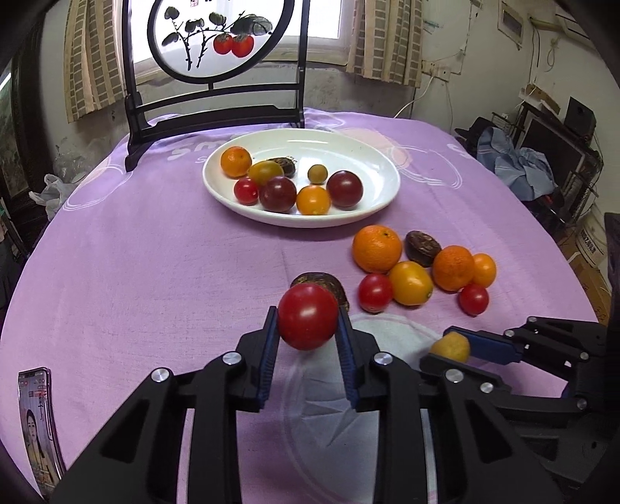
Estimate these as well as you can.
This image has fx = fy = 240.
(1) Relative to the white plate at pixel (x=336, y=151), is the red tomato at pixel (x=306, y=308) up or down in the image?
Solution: down
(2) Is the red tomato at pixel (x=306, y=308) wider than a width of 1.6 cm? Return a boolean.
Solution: True
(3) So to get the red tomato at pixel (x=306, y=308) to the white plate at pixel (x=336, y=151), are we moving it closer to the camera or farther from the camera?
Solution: farther
